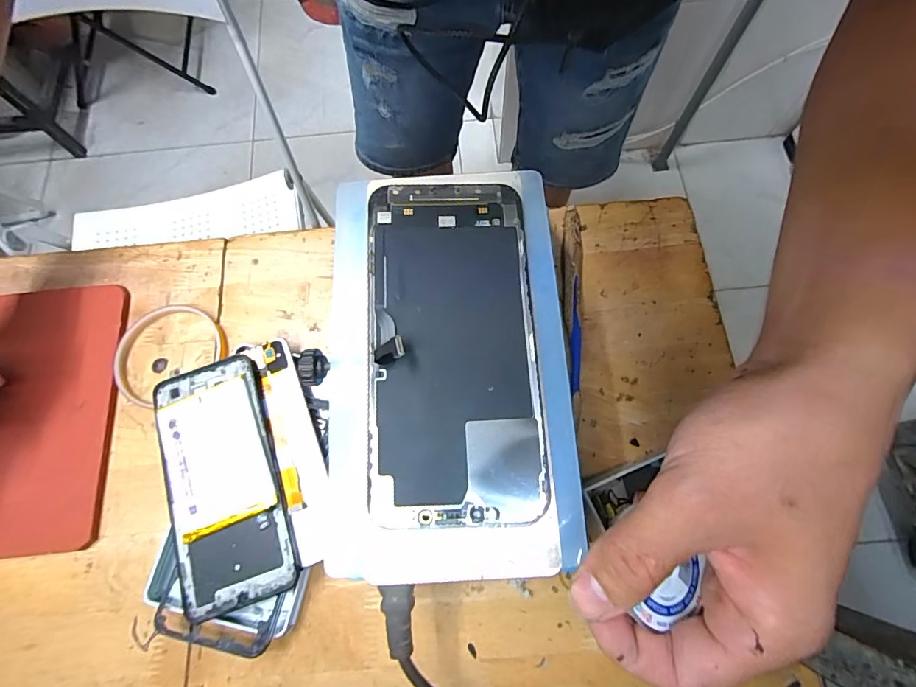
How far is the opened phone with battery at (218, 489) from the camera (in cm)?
29.4
